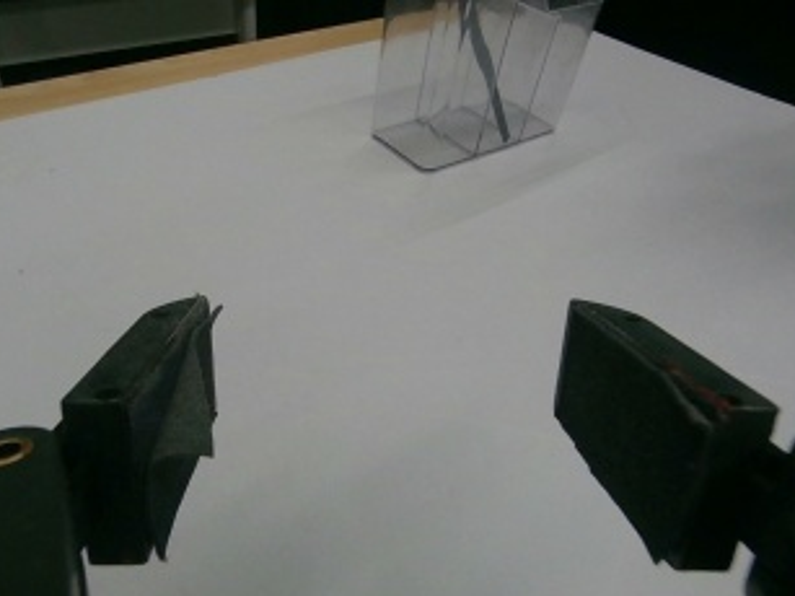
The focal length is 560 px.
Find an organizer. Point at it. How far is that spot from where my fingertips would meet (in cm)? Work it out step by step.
Where the fingertips would meet: pixel (379, 348), depth: about 11.4 cm
Organizer: pixel (480, 73), depth: about 35.9 cm
Forward = object depth - fingertip depth = 35.9 - 11.4 = 24.5 cm
Right of the fingertips: about 8.5 cm
Down from the fingertips: about -16.0 cm
Straight-line distance = sqrt(forward^2 + right^2 + down^2) = sqrt(24.5^2 + 8.5^2 + (-16.0)^2) = 30.5 cm
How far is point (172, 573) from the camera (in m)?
0.196
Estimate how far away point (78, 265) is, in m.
0.315
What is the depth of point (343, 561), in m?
0.203
